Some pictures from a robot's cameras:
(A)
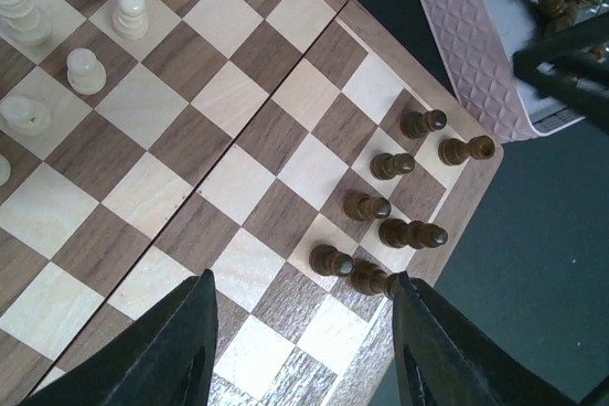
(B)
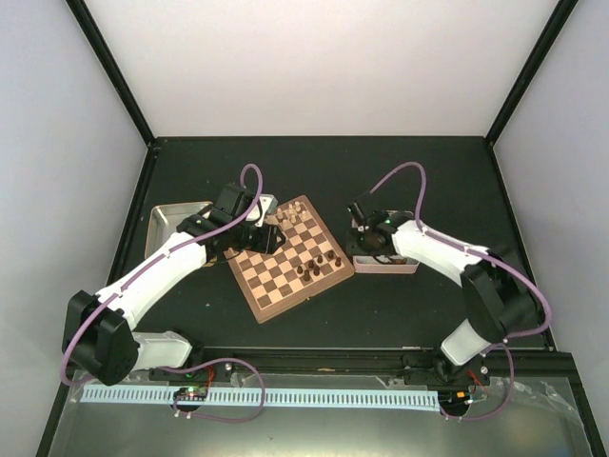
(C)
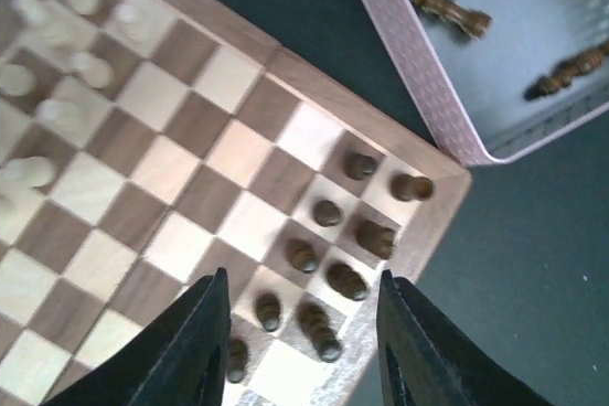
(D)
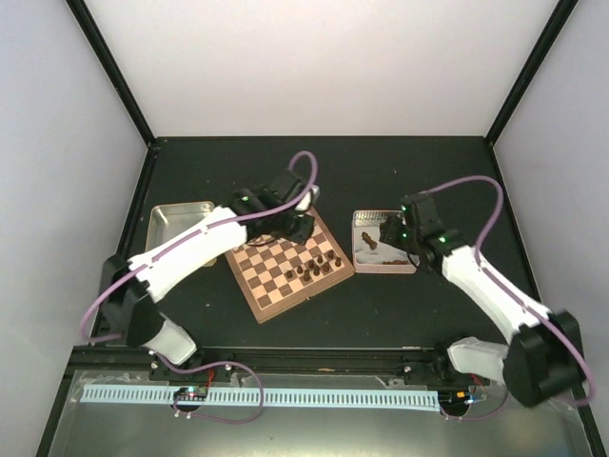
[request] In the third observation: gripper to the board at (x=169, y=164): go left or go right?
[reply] left
